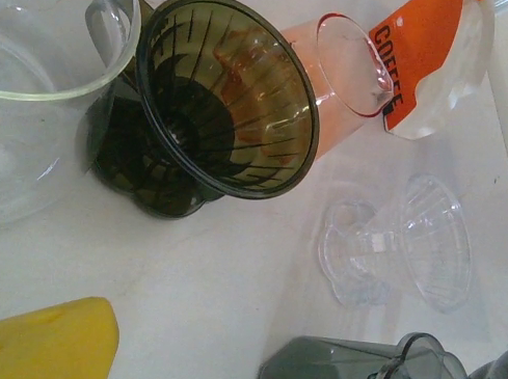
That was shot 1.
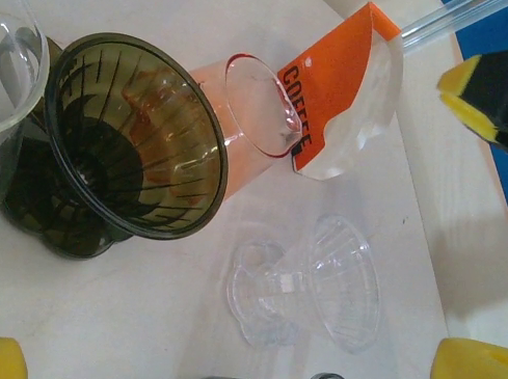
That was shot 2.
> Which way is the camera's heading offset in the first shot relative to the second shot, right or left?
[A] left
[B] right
[A]
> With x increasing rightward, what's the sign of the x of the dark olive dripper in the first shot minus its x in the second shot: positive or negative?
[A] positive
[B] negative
[A]
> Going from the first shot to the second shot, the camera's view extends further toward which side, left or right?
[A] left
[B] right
[B]
